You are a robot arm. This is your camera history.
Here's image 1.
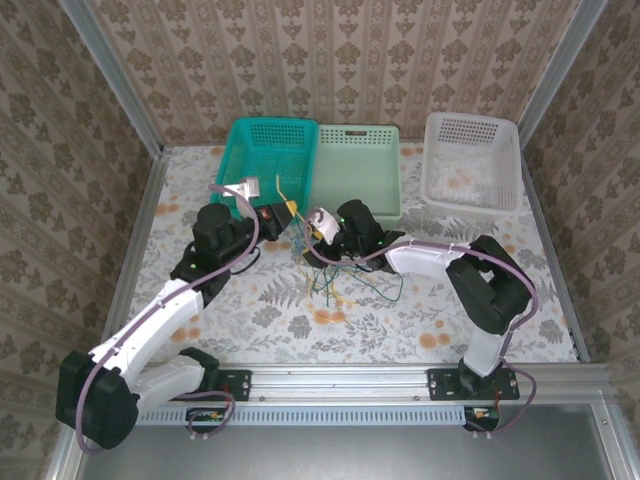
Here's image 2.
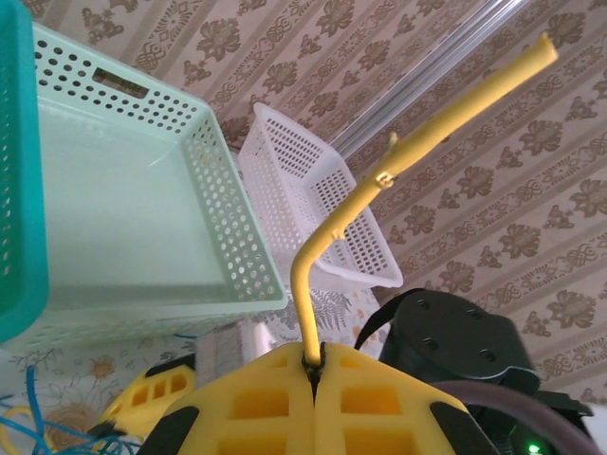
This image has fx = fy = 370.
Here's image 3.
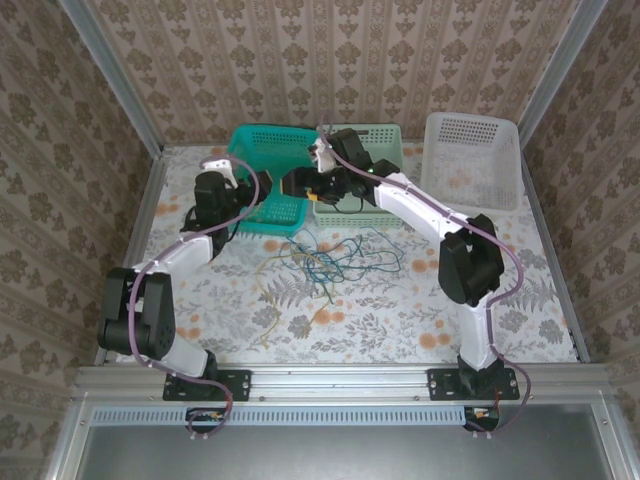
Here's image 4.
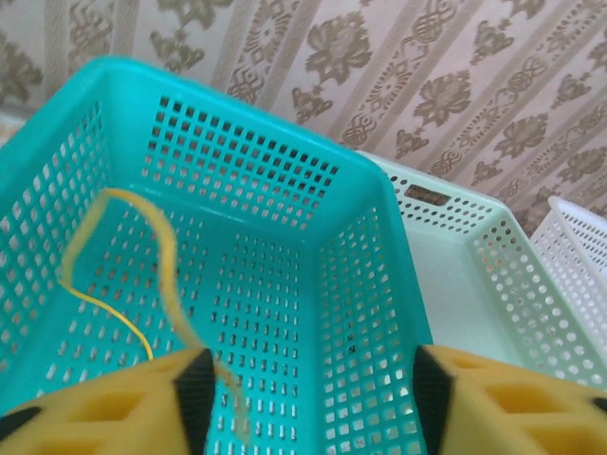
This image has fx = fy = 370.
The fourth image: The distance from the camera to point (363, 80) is 389 mm.
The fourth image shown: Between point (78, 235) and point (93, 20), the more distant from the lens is point (93, 20).
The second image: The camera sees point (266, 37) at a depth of 566 mm.
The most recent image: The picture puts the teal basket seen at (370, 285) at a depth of 293 mm.
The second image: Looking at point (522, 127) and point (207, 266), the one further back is point (522, 127).
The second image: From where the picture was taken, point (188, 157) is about 566 mm away.
